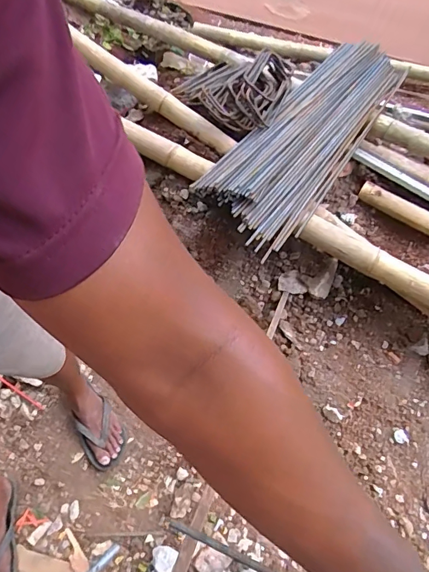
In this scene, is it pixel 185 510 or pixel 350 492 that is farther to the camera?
pixel 185 510

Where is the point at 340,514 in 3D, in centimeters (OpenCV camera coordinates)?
(7.7, 14.0, 26.6)

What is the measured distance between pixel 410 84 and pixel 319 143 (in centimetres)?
104.8

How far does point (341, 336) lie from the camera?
47.69 inches

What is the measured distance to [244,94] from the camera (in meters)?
1.174

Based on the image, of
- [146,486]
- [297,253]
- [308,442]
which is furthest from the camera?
[297,253]

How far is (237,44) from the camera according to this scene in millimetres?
2001

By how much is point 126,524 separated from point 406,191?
114.3cm

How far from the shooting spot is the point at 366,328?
1.209 m

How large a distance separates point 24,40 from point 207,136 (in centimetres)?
113.9

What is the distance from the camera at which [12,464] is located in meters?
1.095

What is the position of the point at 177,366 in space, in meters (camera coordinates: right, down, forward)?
(-0.019, 0.041, 0.220)

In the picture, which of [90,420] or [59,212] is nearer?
[59,212]

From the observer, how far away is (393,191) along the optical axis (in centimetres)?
125.1

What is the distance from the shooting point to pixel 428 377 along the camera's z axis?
3.790ft

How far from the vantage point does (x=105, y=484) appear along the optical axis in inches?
43.37

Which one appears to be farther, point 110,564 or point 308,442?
point 110,564

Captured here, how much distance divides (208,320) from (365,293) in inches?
43.08

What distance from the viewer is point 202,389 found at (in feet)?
0.750

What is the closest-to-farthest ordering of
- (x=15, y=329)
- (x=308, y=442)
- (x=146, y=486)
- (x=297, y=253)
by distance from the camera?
(x=308, y=442) < (x=15, y=329) < (x=146, y=486) < (x=297, y=253)

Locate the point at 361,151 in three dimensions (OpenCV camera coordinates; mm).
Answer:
(429, -391, 1266)

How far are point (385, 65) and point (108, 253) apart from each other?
1.391 metres

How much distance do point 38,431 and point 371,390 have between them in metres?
0.876
